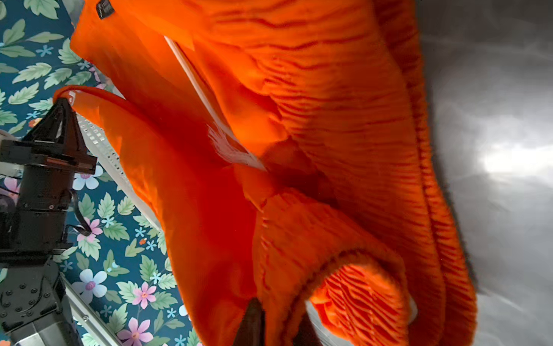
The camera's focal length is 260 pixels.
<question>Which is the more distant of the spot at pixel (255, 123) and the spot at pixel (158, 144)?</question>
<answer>the spot at pixel (158, 144)</answer>
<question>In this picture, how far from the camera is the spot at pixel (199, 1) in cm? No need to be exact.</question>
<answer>Looks like 7 centimeters.</answer>
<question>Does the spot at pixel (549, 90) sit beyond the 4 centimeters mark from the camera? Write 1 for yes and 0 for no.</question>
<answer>1</answer>
